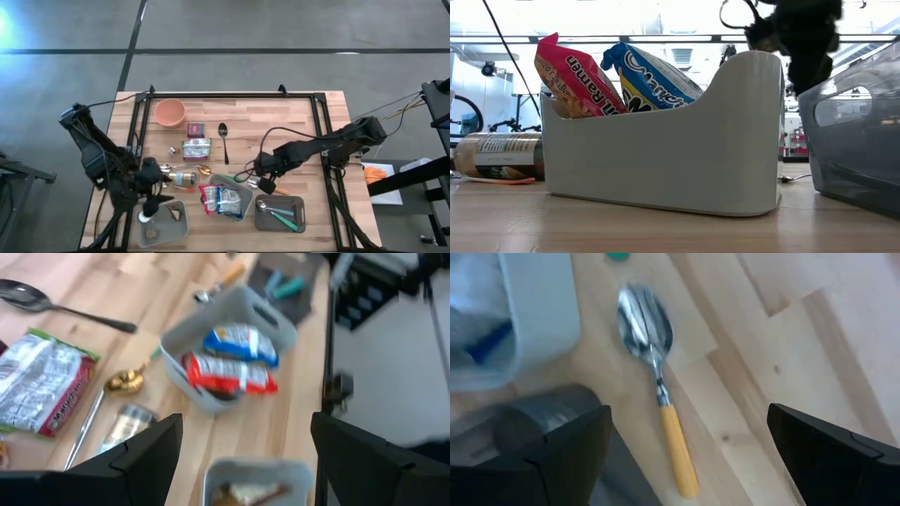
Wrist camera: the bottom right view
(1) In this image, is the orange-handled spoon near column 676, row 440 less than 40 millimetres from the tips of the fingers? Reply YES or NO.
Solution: NO.
